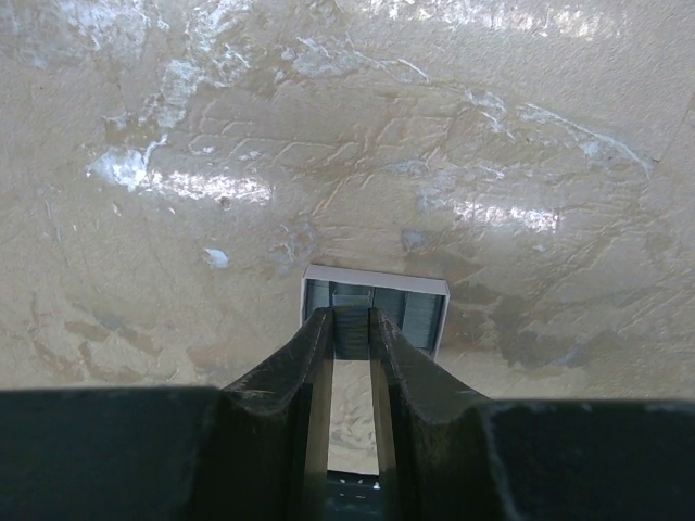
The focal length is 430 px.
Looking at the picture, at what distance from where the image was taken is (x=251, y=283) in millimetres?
172

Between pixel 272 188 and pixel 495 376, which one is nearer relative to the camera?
pixel 272 188

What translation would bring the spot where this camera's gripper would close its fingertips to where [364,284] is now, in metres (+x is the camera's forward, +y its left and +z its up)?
(0.008, -0.004, 0.011)

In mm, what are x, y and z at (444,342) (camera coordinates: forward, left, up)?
(176, -37, -31)

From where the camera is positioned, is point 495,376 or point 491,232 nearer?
point 491,232

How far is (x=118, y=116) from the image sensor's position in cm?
15.0

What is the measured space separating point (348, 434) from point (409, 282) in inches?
3.35

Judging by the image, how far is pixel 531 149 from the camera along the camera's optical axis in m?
0.145

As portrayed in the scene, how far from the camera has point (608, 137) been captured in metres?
0.142

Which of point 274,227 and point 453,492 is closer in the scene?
point 453,492

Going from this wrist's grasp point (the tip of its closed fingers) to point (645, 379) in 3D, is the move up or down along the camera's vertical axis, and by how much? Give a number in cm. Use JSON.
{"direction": "down", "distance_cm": 2.9}

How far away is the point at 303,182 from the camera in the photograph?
15.5 centimetres

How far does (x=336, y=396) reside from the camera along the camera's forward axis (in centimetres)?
19.1

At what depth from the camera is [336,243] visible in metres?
0.163

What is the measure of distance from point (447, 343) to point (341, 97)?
104 mm

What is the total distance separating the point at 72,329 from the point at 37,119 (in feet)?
0.289

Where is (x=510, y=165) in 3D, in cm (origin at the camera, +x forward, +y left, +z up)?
(14.7, -5.4, 3.5)

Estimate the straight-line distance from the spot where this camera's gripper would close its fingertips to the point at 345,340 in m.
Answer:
0.011

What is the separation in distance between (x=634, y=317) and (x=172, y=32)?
19.8 centimetres

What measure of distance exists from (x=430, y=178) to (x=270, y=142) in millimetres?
58

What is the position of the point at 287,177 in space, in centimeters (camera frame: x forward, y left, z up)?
(15.4, 2.5, 3.2)

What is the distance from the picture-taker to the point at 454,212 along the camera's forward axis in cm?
15.5

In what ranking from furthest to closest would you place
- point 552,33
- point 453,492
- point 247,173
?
point 247,173 > point 552,33 > point 453,492

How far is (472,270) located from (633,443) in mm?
134

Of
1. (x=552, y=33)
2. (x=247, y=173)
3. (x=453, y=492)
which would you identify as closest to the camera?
(x=453, y=492)

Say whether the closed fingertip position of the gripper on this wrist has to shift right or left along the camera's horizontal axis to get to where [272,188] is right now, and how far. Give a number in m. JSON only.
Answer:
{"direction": "left", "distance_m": 0.029}

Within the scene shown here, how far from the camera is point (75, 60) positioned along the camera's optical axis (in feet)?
0.470
